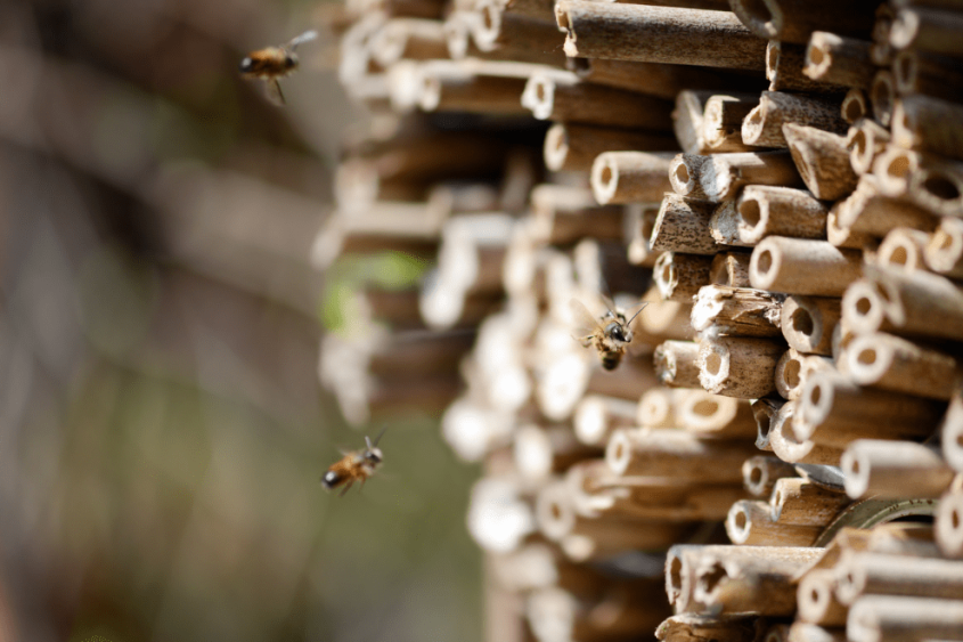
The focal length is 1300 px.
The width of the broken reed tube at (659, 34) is 0.8 centimetres.
